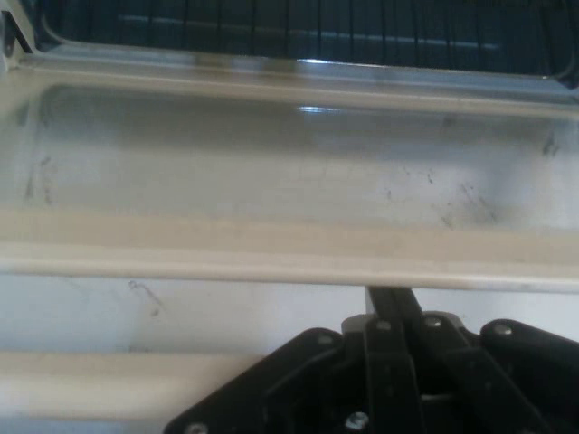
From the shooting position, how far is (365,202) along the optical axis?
0.386m

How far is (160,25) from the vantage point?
0.410 meters

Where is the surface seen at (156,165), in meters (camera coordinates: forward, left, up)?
(0.382, 0.093, 0.035)

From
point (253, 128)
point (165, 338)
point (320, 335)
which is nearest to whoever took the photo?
point (320, 335)

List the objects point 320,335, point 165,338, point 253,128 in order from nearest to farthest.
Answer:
point 320,335, point 165,338, point 253,128

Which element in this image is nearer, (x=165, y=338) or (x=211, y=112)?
(x=165, y=338)

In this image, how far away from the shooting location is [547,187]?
0.404 m

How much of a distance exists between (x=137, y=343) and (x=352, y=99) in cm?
22.8

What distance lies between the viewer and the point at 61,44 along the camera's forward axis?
38.1 centimetres

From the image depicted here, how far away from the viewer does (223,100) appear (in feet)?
1.322

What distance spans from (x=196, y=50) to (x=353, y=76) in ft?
0.384

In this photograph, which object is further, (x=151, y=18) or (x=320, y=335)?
(x=151, y=18)

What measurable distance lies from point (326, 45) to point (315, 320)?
0.681ft

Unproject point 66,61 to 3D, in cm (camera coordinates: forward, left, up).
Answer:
(38.5, 15.6, 10.8)

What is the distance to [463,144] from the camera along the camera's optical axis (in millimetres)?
410

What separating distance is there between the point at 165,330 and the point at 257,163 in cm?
13.1

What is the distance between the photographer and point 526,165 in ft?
1.341

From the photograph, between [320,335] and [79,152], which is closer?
[320,335]

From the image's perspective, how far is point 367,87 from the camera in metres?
0.405

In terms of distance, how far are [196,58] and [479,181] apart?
0.734 feet

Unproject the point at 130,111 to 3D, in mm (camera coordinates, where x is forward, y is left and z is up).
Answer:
(392, 114, 75)

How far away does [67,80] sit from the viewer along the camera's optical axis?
1.292 feet
